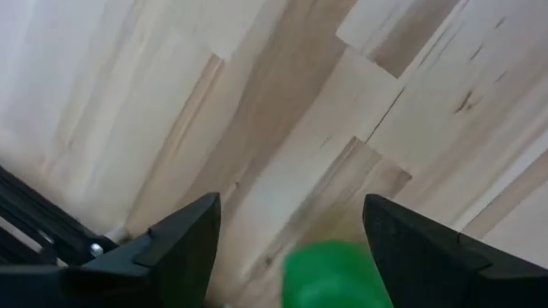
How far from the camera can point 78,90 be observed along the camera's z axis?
0.214 metres

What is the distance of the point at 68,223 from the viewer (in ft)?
0.754

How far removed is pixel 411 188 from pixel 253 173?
0.102 metres

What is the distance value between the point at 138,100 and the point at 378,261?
18.3 cm

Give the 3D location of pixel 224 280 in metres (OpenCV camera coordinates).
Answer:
(-0.039, 0.097, 0.233)

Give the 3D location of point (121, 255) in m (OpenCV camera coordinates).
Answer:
(-0.031, 0.021, 0.062)

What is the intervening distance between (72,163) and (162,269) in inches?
8.49

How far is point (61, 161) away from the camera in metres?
0.231

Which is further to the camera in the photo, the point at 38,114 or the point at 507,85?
the point at 38,114

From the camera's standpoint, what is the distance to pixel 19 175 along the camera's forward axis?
0.240 meters

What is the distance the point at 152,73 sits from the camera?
0.201 m

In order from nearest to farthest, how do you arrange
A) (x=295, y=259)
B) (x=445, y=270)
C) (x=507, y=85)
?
1. (x=445, y=270)
2. (x=507, y=85)
3. (x=295, y=259)

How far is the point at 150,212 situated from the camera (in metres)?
0.229

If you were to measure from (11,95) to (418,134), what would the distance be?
28.8 centimetres

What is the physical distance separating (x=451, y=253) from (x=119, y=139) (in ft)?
0.709

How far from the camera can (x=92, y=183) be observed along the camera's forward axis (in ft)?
0.758

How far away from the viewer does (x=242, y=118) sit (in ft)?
0.652

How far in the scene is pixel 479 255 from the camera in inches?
2.50

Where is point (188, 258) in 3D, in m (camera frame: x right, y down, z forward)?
(-0.021, 0.025, 0.073)

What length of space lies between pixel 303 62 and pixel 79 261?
0.221 metres

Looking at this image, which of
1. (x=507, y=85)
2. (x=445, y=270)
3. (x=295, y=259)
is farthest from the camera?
(x=295, y=259)

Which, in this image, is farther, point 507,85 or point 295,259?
point 295,259

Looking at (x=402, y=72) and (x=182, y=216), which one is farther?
(x=402, y=72)
